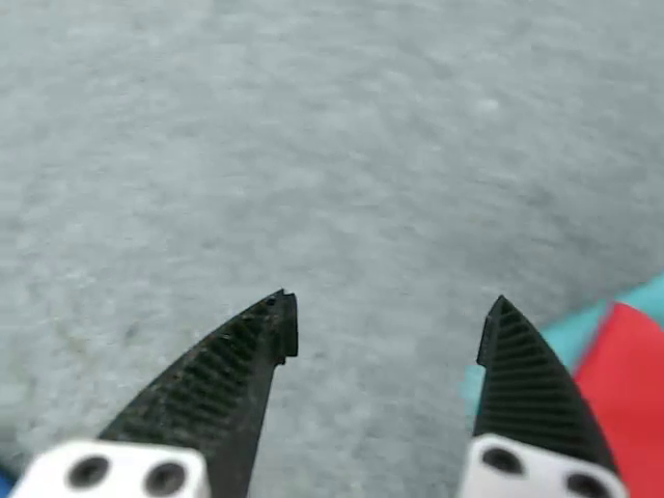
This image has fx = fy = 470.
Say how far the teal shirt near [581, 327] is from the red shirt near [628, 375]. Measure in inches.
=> ~1.2 inches.
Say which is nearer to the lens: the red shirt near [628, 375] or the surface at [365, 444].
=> The red shirt near [628, 375].
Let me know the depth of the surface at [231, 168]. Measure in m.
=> ~0.244 metres.
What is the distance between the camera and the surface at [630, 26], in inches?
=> ~9.8 inches.
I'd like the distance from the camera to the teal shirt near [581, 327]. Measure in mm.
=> ~226 millimetres.
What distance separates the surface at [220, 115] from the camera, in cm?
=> ~24.5 centimetres.
